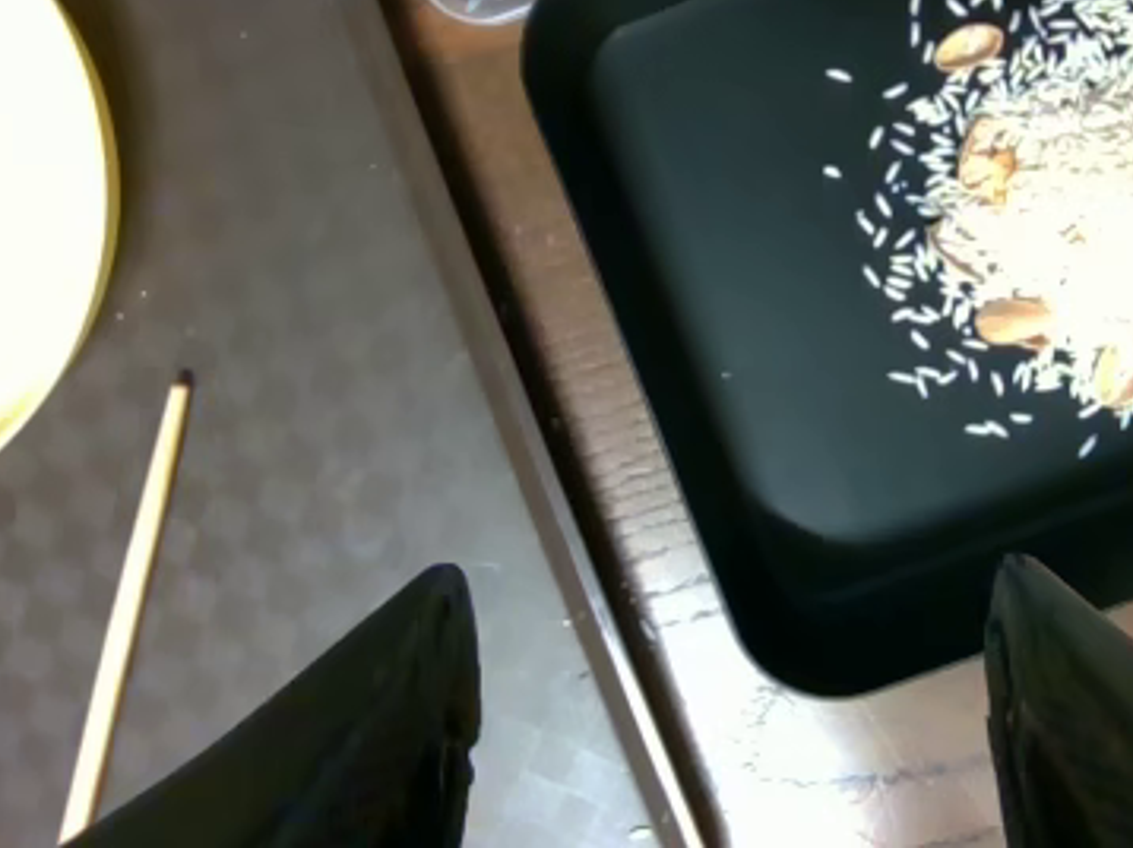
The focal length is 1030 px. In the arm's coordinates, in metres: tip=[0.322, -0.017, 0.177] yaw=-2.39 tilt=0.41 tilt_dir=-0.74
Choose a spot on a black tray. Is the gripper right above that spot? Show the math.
Black tray: pixel (754, 533)
Spot straight below the gripper: (737, 387)
Offset right in the image ≈ 0.005 m
Offset up in the image ≈ -0.040 m
Image right, in the arm's axes = (cos(yaw), sin(yaw)) = (cos(-2.39), sin(-2.39)) = (-0.731, -0.683)
Image up, in the arm's axes = (-sin(yaw), cos(yaw)) = (0.683, -0.731)
Move = offset right · image right + offset up · image up = 0.005 · (-0.731, -0.683) + (-0.040) · (0.683, -0.731) = (-0.031, 0.026) m
Goal = tip + move = (0.322, -0.017) + (-0.031, 0.026) = (0.291, 0.009) m
Distance to move = √((-0.031)² + 0.026²) = 0.040 m
Lined up (within 0.02 m)? 0.040 ≥ 0.02, so no
